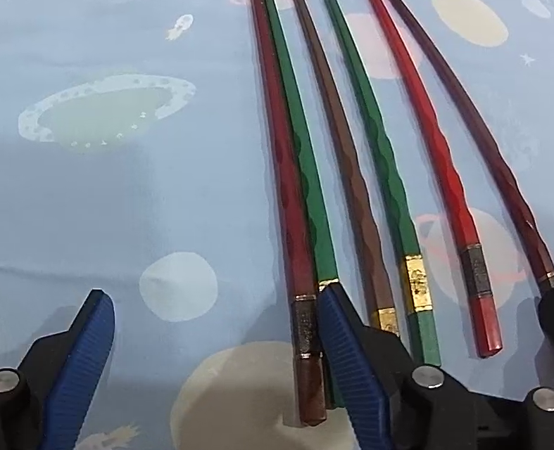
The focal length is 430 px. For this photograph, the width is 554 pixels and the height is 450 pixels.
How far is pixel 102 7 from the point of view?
19.1cm

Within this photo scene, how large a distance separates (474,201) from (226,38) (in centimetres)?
13.2

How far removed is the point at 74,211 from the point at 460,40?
212mm

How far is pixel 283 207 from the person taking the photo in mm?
150

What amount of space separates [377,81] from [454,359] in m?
0.122

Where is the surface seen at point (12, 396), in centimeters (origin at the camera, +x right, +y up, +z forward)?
(-4.9, -3.5, 6.7)

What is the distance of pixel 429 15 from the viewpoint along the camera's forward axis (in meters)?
0.216

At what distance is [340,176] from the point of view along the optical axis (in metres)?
0.160

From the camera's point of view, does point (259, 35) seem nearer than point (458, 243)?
No

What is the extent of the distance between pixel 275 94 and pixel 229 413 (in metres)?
0.122

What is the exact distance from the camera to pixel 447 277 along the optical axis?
0.482 ft

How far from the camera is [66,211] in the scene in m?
0.140

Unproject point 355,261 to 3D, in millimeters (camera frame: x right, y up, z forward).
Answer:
(27, -13, 145)

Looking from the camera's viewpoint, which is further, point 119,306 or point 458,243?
point 458,243

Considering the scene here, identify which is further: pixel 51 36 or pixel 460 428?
pixel 51 36

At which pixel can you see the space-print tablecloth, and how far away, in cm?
(70, 62), 17.2 cm

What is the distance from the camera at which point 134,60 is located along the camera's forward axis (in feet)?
0.577

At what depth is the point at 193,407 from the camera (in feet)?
0.390
